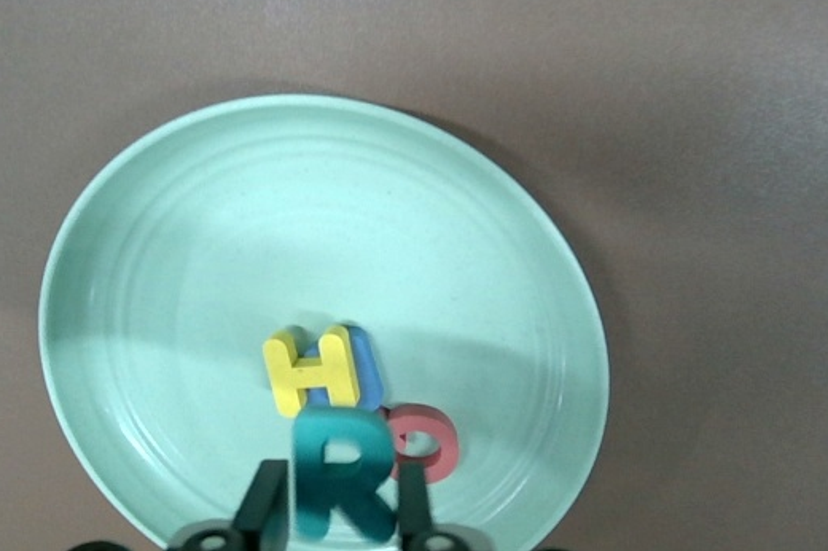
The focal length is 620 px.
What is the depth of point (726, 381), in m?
0.220
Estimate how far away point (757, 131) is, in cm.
19.1
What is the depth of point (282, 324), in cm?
23.0
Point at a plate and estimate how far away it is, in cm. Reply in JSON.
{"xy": [263, 246], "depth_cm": 22.0}
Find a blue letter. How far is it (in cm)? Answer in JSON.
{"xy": [367, 357], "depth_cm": 22.7}
